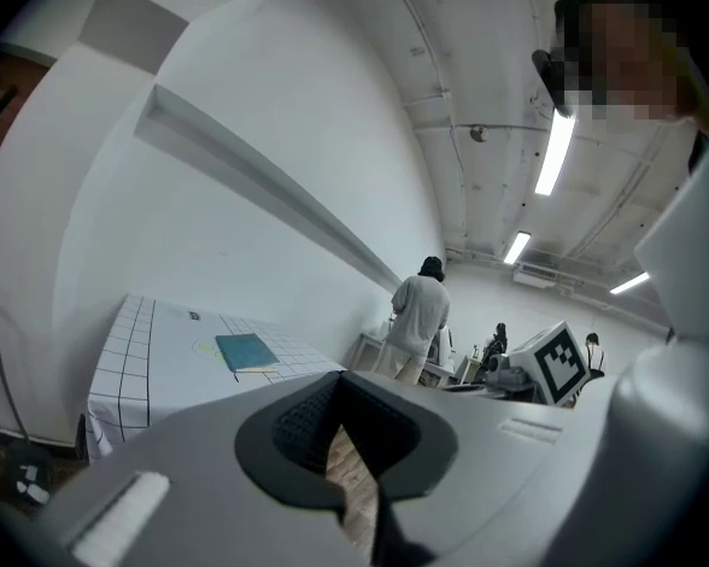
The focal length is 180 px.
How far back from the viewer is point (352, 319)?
172.8 cm

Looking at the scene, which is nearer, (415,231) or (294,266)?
(294,266)

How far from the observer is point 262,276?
894 millimetres

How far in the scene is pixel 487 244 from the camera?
3.569 meters

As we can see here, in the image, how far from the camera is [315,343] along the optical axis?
53.96 inches

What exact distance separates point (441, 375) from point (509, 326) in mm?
3573

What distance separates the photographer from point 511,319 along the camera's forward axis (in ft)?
11.945

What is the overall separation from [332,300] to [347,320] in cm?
34.6

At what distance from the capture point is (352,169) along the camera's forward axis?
40.85 inches

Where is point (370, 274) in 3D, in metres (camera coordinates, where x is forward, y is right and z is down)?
(1.813, 0.163, -0.091)

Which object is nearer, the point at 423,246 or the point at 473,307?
the point at 423,246

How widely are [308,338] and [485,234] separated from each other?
12.915 ft

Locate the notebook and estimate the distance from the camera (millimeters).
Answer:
(245, 351), 517 millimeters

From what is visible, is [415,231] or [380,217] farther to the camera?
[415,231]

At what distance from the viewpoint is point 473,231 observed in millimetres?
3374

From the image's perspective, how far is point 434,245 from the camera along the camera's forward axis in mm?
3206

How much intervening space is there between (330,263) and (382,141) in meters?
1.063

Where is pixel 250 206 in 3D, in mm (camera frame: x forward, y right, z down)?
(749, -490, -367)
